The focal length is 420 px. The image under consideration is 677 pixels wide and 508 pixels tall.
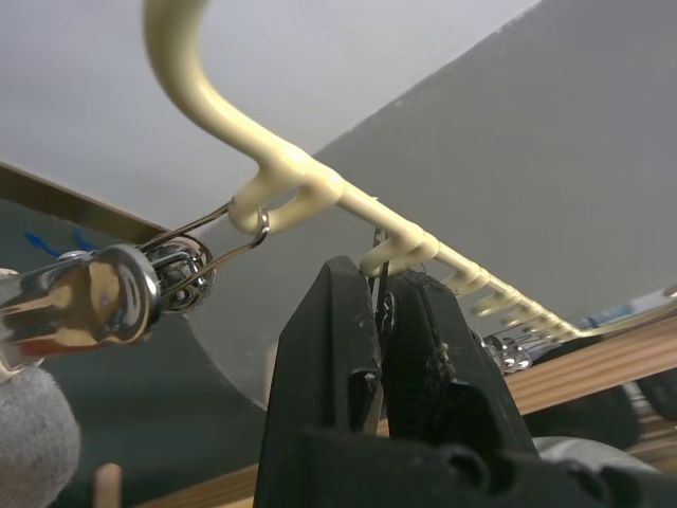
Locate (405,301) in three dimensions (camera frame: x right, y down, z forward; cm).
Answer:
(1.3, 0.9, 8.1)

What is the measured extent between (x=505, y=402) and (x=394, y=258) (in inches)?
1.62

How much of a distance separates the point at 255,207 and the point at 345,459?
50 millimetres

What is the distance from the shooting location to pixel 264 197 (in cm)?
7.8

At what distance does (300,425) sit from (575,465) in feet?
0.118

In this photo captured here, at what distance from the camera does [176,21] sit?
0.066 m

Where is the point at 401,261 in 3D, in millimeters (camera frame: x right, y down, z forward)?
(14, 2, 96)

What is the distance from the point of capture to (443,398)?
0.063 m

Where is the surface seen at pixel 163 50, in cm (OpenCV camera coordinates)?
(-2.9, -3.3, 6.8)

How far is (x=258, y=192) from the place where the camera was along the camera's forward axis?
0.078 m

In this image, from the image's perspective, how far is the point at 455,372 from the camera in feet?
0.208

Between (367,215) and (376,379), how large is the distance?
3.6 centimetres

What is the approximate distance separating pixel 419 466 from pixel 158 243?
0.089 m

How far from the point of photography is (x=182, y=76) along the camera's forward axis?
0.070m

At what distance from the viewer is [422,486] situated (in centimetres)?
4.5

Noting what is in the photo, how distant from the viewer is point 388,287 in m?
0.089

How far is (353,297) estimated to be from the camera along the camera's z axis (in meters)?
0.076
